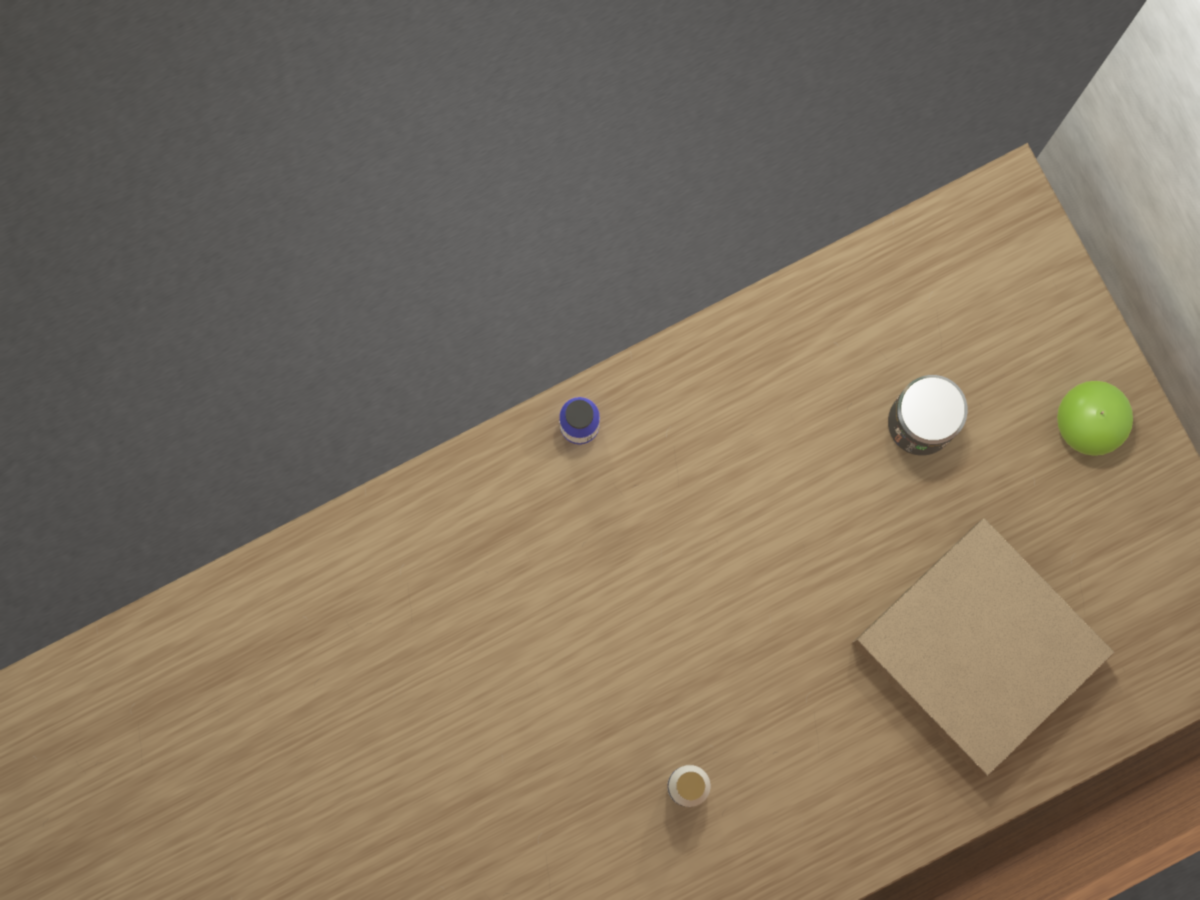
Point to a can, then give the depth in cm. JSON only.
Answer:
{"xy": [927, 415], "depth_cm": 299.1}

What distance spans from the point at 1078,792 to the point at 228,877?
3.603ft

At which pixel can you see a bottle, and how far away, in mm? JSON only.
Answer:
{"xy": [688, 786], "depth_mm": 2942}

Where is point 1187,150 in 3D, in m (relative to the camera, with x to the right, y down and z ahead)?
(0.585, -0.298, 2.816)

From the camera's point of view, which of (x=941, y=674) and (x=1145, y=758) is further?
(x=1145, y=758)

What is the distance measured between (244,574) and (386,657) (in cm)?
18.0

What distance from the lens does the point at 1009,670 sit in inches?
118.11

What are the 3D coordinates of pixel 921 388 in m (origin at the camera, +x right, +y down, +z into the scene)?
(0.340, -0.065, 2.994)

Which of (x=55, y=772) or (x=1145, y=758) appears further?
(x=1145, y=758)

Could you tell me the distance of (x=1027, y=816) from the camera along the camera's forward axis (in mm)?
3546

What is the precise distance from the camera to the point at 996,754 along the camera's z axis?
2.989 meters

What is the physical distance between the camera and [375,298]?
3926mm

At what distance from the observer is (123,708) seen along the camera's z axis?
306.0cm

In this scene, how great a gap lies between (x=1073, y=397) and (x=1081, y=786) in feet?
2.362

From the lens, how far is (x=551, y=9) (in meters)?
3.977

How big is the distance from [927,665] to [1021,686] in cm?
10.2

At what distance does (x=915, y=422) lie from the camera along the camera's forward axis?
299.0 cm

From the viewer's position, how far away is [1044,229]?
312.8 cm
